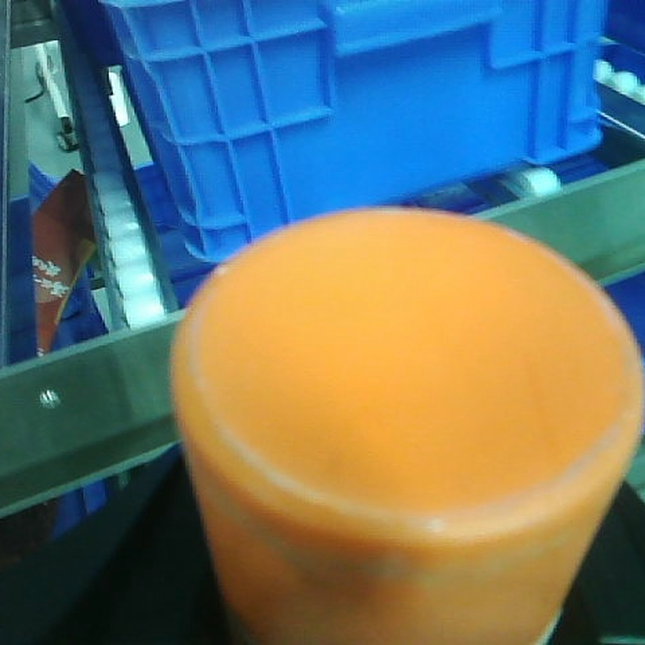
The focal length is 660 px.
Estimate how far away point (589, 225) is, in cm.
47.8
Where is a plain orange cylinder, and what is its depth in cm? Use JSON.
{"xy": [410, 418], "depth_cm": 6.9}
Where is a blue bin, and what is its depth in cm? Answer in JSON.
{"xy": [351, 109], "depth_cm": 40.9}
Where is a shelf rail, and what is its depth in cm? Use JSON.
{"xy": [69, 390], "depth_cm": 35.7}
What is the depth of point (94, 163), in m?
0.550
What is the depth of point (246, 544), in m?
0.070
